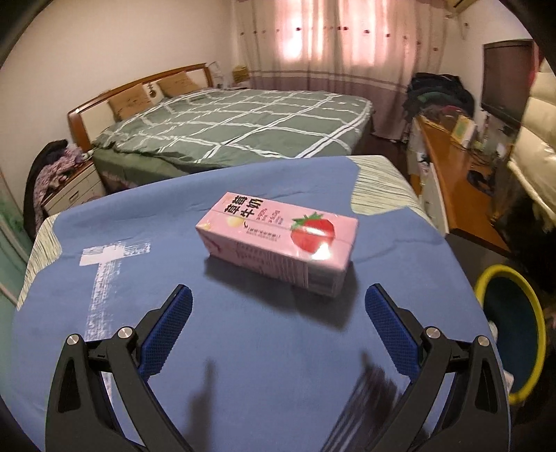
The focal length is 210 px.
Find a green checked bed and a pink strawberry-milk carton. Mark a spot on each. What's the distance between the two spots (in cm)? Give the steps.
Green checked bed: at (236, 129), depth ≈ 100.4 cm
Pink strawberry-milk carton: at (278, 243), depth ≈ 14.5 cm
Gap in the image plane ≈ 56.2 cm
Depth gap = 100.4 − 14.5 = 85.9 cm
Total distance = √(gap in the image plane² + depth gap²) = √(56.2² + 85.9²) = 102.7 cm
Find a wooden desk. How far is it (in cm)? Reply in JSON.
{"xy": [455, 184], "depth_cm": 60.0}
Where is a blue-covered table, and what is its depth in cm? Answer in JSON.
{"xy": [243, 365], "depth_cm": 12.3}
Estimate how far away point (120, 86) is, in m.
1.409
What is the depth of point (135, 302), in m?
0.157
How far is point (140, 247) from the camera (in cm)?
20.4
